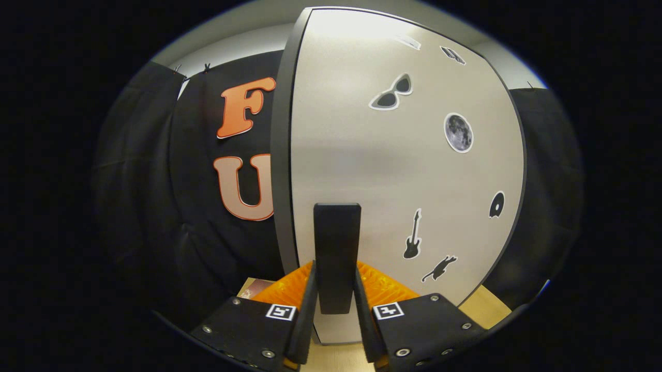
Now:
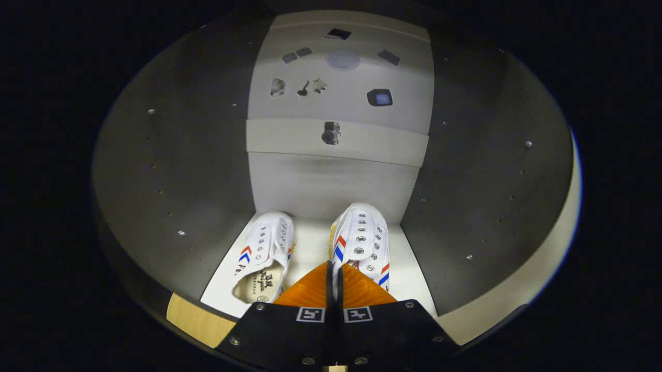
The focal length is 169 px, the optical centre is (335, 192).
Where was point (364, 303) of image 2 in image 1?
on the gripper
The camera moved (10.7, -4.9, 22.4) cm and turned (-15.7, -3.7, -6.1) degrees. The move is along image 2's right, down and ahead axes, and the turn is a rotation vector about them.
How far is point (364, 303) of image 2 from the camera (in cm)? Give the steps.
Same point in image 1: it moves with the camera, so can't triangulate
Depth: about 7.9 cm
